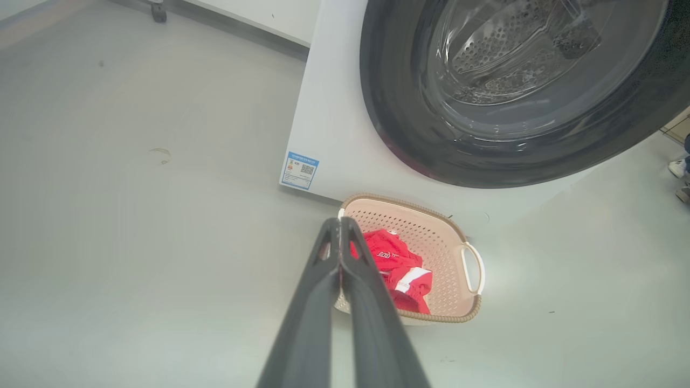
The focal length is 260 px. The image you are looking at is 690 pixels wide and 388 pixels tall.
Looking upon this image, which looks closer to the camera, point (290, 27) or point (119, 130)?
point (119, 130)

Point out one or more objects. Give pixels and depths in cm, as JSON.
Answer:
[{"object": "basket", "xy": [436, 243], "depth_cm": 64.3}]

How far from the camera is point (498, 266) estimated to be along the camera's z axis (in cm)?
79.6

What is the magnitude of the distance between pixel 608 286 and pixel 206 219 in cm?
133.3

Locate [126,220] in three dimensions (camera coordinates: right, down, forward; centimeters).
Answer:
(-44.4, 2.7, 52.2)

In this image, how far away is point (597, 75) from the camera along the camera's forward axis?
38.7cm

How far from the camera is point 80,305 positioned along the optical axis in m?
0.42

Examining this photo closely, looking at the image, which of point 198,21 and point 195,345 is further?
point 198,21

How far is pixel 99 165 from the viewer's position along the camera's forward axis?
56.5cm

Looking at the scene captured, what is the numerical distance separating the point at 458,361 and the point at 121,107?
1.04 m

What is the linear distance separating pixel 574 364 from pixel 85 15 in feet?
6.12

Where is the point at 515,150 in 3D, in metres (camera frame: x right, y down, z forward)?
(0.307, -0.102, 0.475)

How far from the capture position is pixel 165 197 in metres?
0.58

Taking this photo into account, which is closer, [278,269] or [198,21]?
[278,269]

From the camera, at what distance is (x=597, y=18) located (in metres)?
0.34

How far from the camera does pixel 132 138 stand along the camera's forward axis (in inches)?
24.81

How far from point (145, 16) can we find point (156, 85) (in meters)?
0.44

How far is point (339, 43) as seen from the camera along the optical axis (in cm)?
38.0
